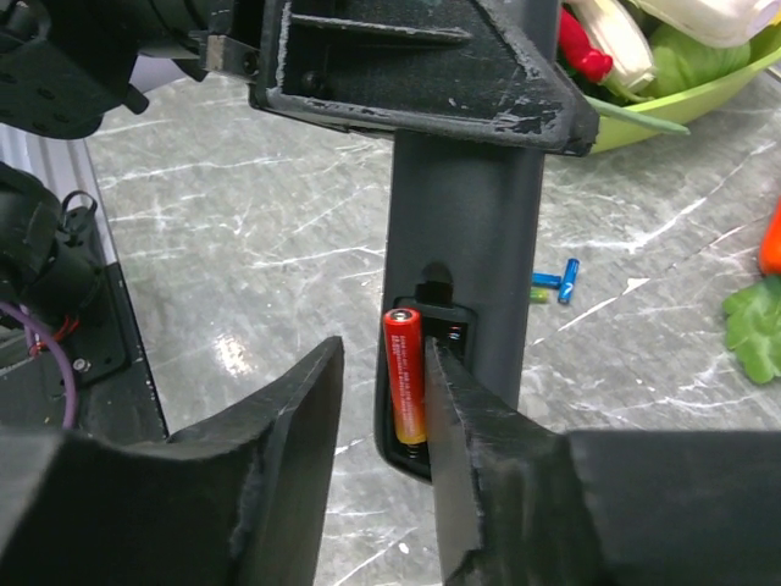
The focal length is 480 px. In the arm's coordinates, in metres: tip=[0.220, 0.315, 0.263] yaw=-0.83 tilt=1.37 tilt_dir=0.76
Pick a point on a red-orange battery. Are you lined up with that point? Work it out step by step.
Red-orange battery: pixel (403, 324)
Where the gripper would land if lowered vertically: (382, 349)
Gap right in the picture ~ 0.008 m
Gap up in the picture ~ 0.001 m
Picture right, in the arm's axes = (cos(yaw), sin(yaw)) = (cos(-0.83), sin(-0.83)) = (0.675, -0.738)
Picture up, in the arm's axes = (-sin(yaw), cos(yaw)) = (0.738, 0.675)
Move = gap right * picture right + gap up * picture up = 0.008 * (0.675, -0.738) + 0.001 * (0.738, 0.675) = (0.006, -0.005) m
Goal = tip + move = (0.220, 0.315) + (0.006, -0.005) = (0.226, 0.310) m
Length of the move = sqrt(0.006**2 + (-0.005)**2) = 0.008 m
Lined up (within 0.02 m)? 0.008 < 0.02, so yes
